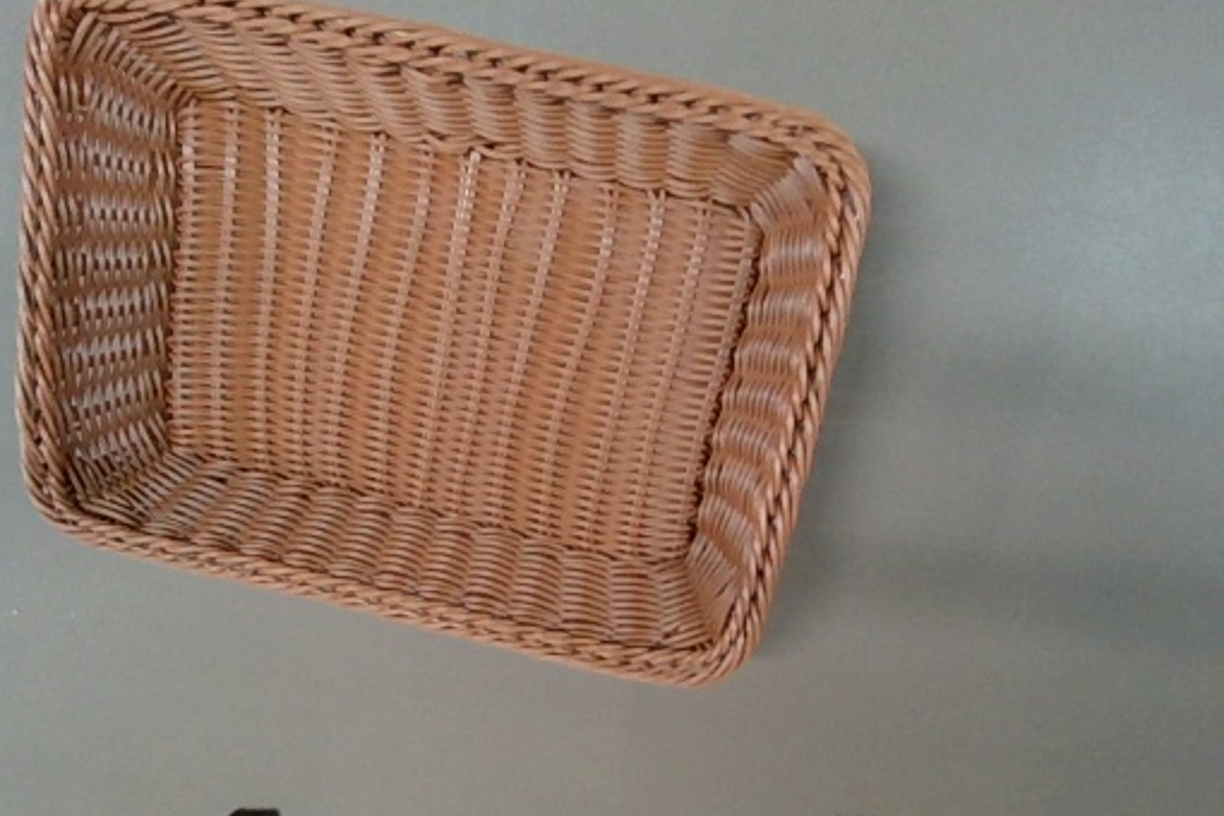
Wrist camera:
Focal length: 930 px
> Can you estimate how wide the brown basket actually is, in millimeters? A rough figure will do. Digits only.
245
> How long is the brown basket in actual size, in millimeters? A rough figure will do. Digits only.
345
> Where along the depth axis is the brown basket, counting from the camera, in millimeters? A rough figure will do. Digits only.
379
